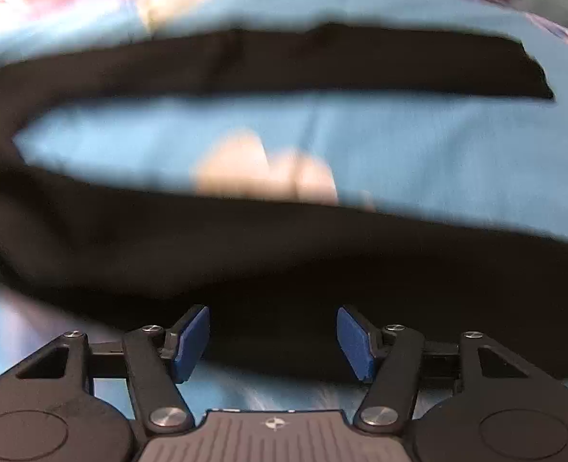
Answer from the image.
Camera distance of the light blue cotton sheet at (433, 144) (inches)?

Estimated at 9.2 inches.

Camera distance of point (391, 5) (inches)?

Estimated at 12.8 inches.

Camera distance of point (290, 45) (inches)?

Estimated at 11.6 inches.

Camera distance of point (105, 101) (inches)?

Estimated at 11.6 inches.

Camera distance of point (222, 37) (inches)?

Estimated at 12.0 inches.

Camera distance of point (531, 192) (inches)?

Estimated at 8.1 inches.

